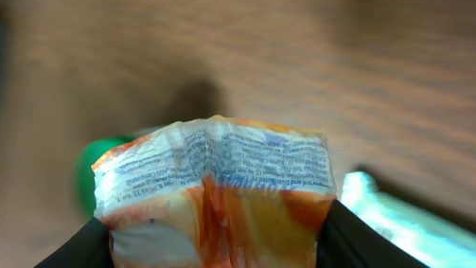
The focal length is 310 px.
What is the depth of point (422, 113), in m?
0.20
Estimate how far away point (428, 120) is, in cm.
19.5
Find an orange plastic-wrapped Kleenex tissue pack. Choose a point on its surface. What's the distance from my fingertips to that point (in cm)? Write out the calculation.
Where the fingertips would meet: pixel (211, 209), depth ≈ 9.5 cm
Orange plastic-wrapped Kleenex tissue pack: pixel (216, 188), depth ≈ 6.9 cm
Ahead = object depth - fingertip depth = 6.9 - 9.5 = -2.6 cm
Right of the fingertips ≈ 0.1 cm
Down from the fingertips ≈ -1.4 cm
Total distance = √(ahead² + right² + down²) = √((-2.6)² + 0.1² + (-1.4)²) = 3.0 cm
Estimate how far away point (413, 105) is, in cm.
19.9
